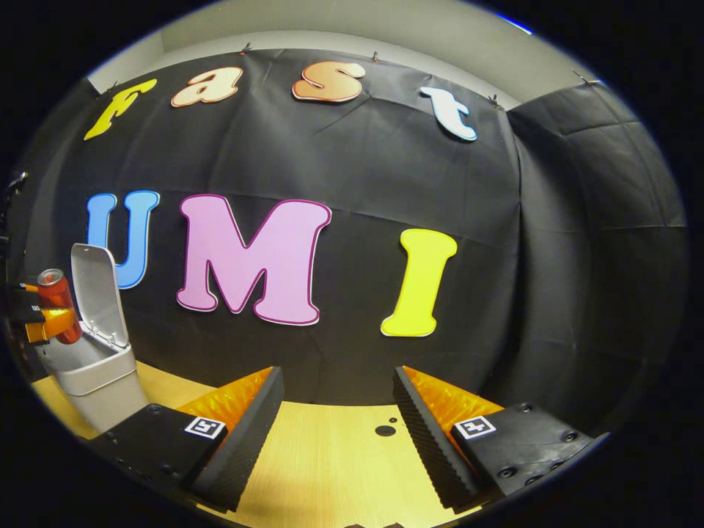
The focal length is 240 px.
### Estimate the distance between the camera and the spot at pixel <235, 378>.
501 mm

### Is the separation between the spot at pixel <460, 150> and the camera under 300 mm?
no

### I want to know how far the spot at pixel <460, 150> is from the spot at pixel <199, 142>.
689 mm

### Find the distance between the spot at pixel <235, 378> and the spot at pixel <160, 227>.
478 mm

